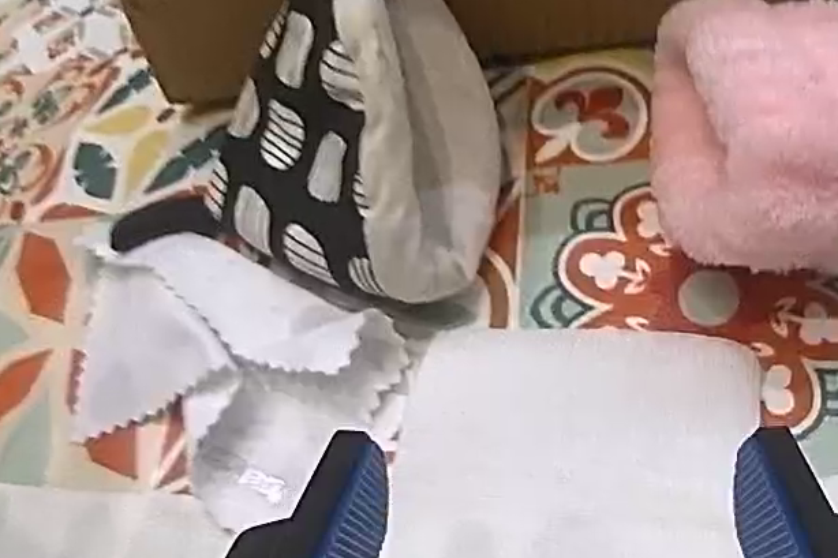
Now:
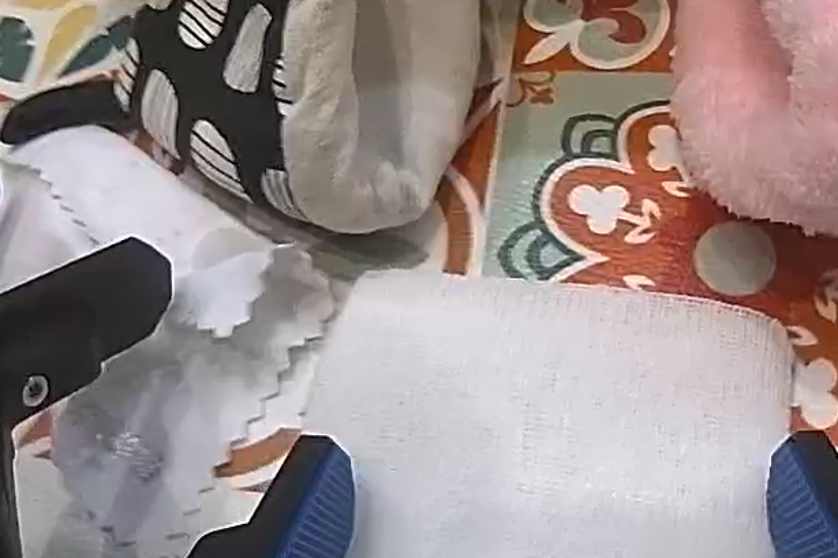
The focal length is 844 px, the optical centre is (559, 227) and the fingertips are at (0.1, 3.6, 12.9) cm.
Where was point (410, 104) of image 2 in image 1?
[453, 200]
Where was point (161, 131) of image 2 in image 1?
[254, 234]
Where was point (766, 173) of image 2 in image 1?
[716, 231]
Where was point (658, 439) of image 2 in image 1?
[655, 439]
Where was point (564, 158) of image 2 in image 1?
[573, 234]
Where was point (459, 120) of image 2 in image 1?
[490, 210]
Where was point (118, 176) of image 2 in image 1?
[219, 270]
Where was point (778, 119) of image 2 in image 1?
[721, 192]
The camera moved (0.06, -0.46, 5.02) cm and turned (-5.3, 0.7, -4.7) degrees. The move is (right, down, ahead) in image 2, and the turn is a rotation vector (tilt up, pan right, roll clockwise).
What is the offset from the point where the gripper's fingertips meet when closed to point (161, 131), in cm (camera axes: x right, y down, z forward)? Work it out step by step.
Same point in image 1: (254, 234)
Lens distortion: too large to triangulate
Depth ≈ 16.1 cm
Right of the camera ≈ -8.3 cm
Down from the camera ≈ -2.0 cm
From the fingertips = (right, down, depth) - fingertips = (-8.3, -2.0, 16.1) - (0.1, 3.6, 12.9) = (-8.4, -5.6, 3.2) cm
Would the fingertips close on that exact spot? no
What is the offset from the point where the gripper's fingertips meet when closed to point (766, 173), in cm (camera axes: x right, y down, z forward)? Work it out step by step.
Same point in image 1: (716, 231)
Lens distortion: small
Corrected for the turn = (716, 231) rotated by (5.3, -0.7, 4.7) degrees = (708, 165)
Parallax in x = 708 - 766 = -58 px
Pixels from centre = 708 - 559 = 149 px
Depth = (focal length · move right - pixels from centre · move ahead) / parallax = (844 · 0.06 - 149 · 5.02) / (-58) = (50.64 - 747.98) / (-58) = -697.34 / (-58) = 12.0 cm
Right of the camera = (x - centre x) · depth / focal length = (766 - 559) · 12.0 / 844 = 2.9 cm
Down from the camera = (y - centre y) · depth / focal length = (173 - 227) · 12.0 / 844 = -0.8 cm
From the fingertips = (right, down, depth) - fingertips = (2.9, -0.8, 12.0) - (0.1, 3.6, 12.9) = (2.8, -4.4, -0.9) cm
Would the fingertips close on that exact spot? no
